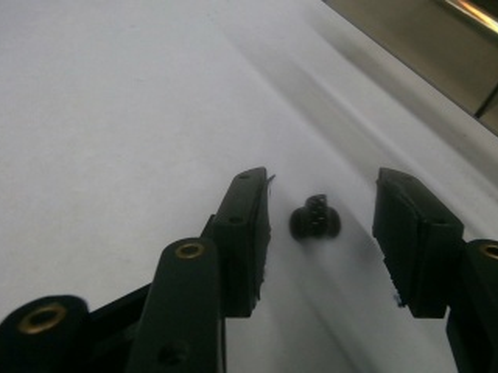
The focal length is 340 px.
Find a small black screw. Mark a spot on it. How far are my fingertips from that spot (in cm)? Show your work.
Where the fingertips would meet: pixel (321, 206), depth ≈ 11.2 cm
Small black screw: pixel (315, 218), depth ≈ 11.4 cm
Forward = object depth − fingertip depth = 11.4 − 11.2 = 0.2 cm
Right of the fingertips ≈ -0.2 cm
Down from the fingertips ≈ 0.4 cm
Total distance = √(forward² + right² + down²) = √(0.2² + (-0.2)² + 0.4²) = 0.5 cm
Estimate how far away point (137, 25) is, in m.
0.158
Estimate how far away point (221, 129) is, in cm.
13.3
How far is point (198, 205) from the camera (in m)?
0.117
